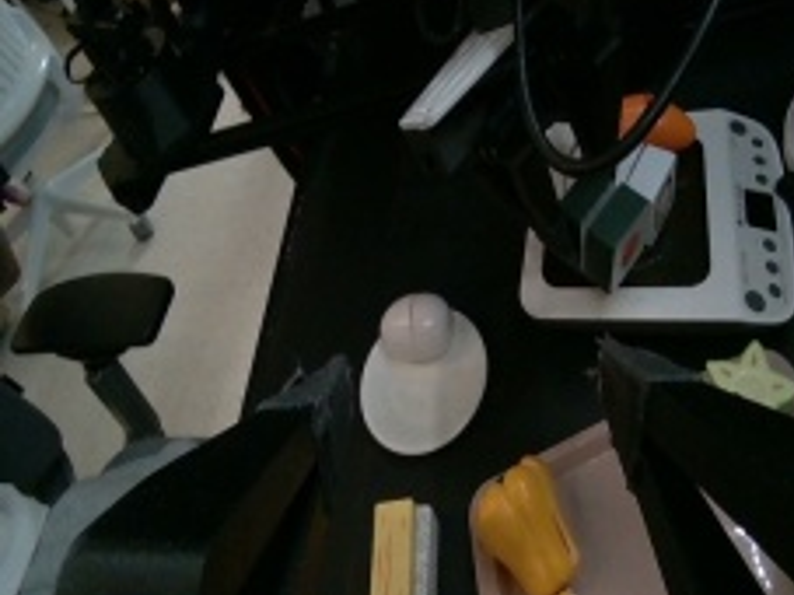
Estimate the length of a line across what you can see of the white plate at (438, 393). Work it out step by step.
Actual span: about 9.4 cm
Edges: (366, 412), (483, 366)
Apparent span = sqrt((483 - 366)^2 + (412 - 366)^2) = 126 px
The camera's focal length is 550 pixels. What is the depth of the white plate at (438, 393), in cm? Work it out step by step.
Depth = focal length * actual span / apparent span = 550 * 9.4 / 126 = 41.0 cm
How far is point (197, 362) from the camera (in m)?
1.39
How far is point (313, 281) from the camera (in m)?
0.52
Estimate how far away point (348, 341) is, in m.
0.47
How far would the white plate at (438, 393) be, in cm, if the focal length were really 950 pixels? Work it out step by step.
Depth = focal length * actual span / apparent span = 950 * 9.4 / 126 = 70.9 cm
